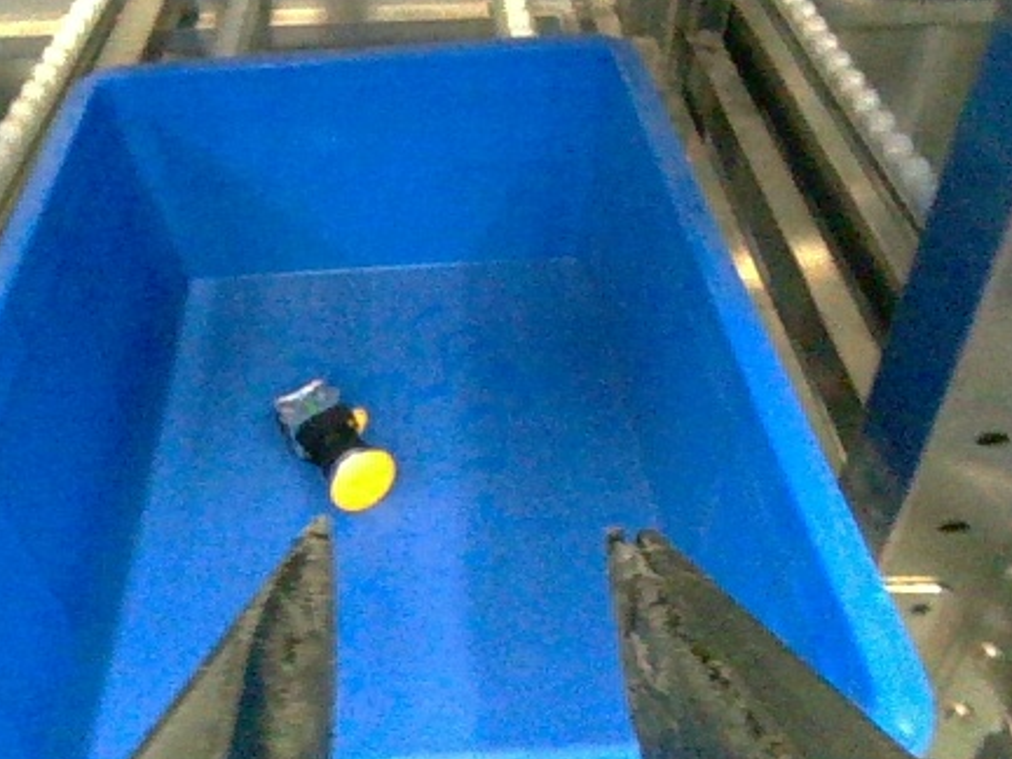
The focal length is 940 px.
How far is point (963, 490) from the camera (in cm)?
38.7
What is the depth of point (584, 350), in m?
0.60
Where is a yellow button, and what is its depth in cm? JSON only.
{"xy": [364, 474], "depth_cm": 52.3}
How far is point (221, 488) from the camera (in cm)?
54.4
